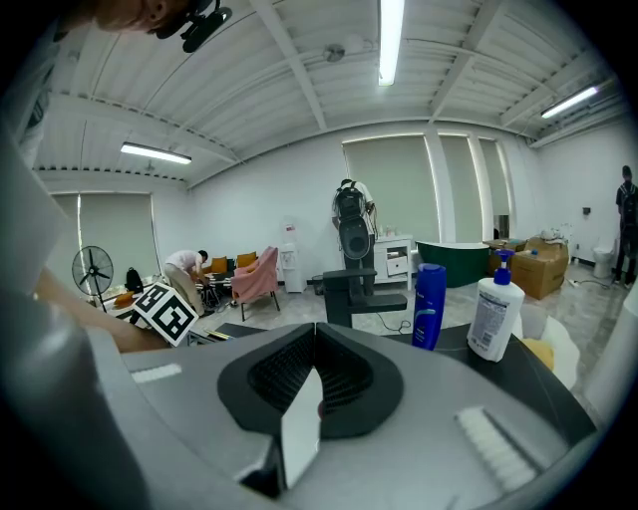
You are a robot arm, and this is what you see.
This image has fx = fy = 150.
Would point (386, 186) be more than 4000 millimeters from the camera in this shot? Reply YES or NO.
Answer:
NO
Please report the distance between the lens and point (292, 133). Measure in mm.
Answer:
approx. 2184 millimeters
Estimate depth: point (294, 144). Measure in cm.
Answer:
approx. 240.8 centimeters
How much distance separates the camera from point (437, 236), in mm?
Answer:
approx. 2194 millimeters
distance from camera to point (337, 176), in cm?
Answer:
approx. 234.0 centimeters
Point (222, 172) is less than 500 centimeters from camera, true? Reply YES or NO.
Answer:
YES
